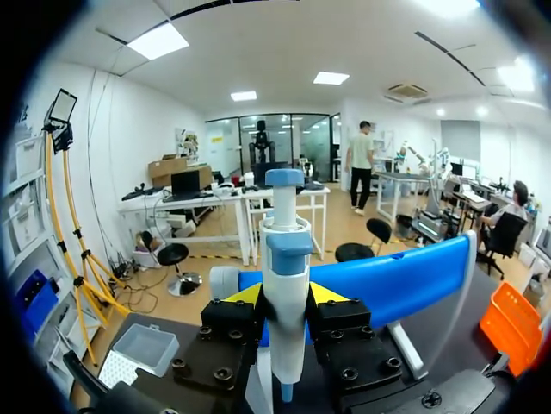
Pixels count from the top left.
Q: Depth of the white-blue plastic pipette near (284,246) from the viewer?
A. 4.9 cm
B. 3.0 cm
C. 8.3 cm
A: C. 8.3 cm
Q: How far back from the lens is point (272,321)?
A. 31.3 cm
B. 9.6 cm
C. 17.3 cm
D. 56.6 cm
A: B. 9.6 cm
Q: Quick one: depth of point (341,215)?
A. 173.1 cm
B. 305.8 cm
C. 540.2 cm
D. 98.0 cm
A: B. 305.8 cm
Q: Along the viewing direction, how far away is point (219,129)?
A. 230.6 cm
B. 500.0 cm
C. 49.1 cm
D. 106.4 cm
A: B. 500.0 cm
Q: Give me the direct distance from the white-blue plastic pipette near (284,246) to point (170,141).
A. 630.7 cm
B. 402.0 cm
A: B. 402.0 cm
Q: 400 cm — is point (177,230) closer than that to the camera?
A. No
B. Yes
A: B. Yes
